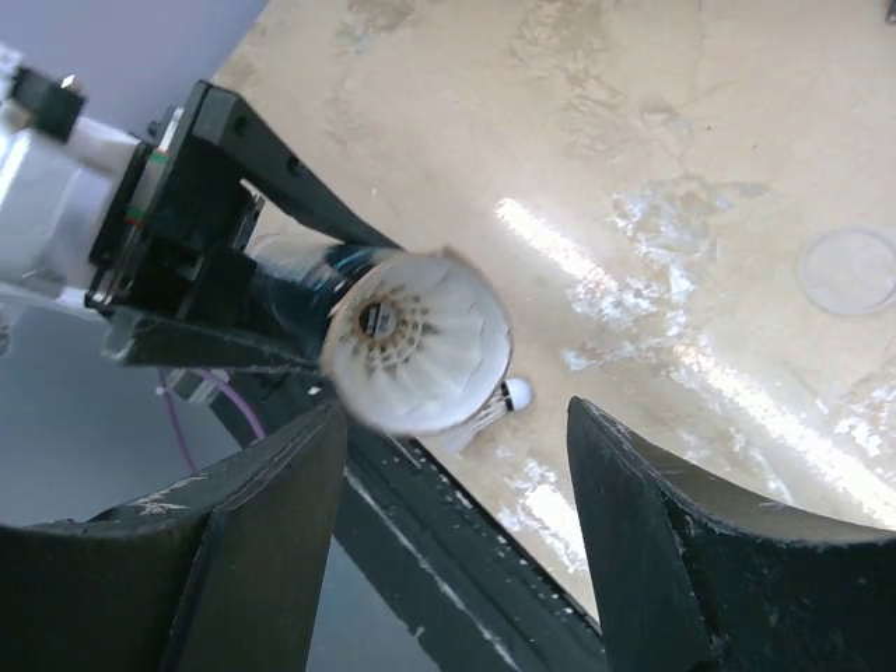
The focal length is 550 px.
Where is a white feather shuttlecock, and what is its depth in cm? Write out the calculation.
Pixel: (417, 346)
Edge pixels: (352, 412), (483, 280)
Span in pixels = sqrt((483 - 352)**2 + (412 - 280)**2) = 186 px
Physical span ~ 6.4 cm
Distance from the camera = focal length * physical span / span in pixels = 550 * 6.4 / 186 = 18.9 cm
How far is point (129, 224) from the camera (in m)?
0.206
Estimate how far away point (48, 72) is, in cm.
55.4
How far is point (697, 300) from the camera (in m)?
0.424
